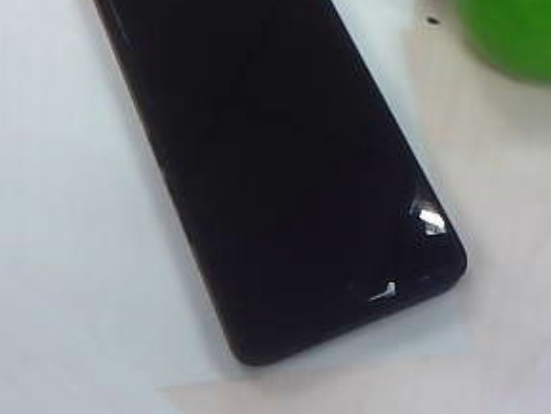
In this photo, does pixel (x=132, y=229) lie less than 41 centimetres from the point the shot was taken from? Yes.
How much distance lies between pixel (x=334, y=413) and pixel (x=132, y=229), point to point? 8.5 centimetres or so.
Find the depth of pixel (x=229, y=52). Close to 30.3 centimetres.
